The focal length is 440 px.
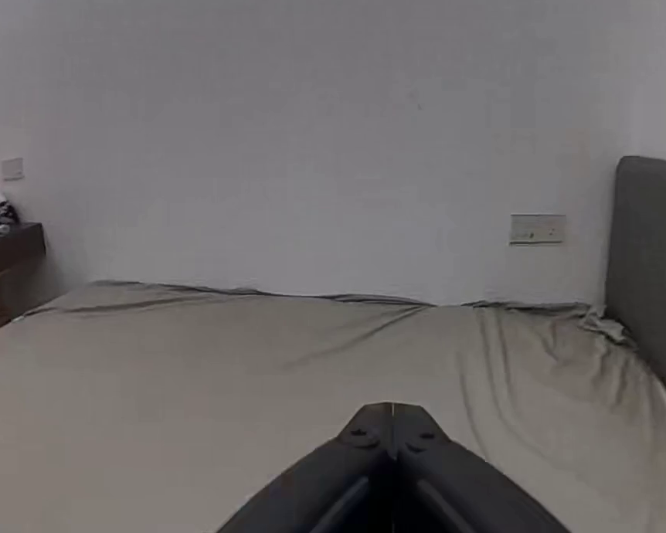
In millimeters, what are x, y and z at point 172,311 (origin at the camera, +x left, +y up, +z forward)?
(542, -157, 1431)

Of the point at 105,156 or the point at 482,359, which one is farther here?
the point at 105,156

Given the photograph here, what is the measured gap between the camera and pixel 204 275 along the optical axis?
5.248 ft

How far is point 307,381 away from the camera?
3.374 ft

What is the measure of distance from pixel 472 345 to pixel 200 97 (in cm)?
117.5

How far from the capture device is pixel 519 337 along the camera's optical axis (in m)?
1.160

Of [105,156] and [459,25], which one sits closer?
[459,25]

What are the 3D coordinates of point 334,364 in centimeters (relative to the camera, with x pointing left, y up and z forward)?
(-0.2, -24.8, 109.4)

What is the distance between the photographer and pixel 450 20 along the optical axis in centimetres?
114.7

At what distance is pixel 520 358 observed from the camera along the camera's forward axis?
1.046 m

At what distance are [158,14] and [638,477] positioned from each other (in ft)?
6.166

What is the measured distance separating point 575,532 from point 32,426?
1.073 m

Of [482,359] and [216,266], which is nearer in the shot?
[482,359]

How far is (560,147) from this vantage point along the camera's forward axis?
1.191 m

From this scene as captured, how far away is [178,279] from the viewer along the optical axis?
5.357 ft

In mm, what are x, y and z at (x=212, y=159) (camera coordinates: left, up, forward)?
(419, 359, 1451)

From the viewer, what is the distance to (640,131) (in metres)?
1.105

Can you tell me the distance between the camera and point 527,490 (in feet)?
2.075

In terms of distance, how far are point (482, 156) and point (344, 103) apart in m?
0.461

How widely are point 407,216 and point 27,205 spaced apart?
5.553 feet

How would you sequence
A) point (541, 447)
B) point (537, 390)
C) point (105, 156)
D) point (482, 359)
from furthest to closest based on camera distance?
point (105, 156) > point (482, 359) > point (537, 390) > point (541, 447)

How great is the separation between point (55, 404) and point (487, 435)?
3.172 ft

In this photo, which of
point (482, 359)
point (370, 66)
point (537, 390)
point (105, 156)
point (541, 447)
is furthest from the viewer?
point (105, 156)
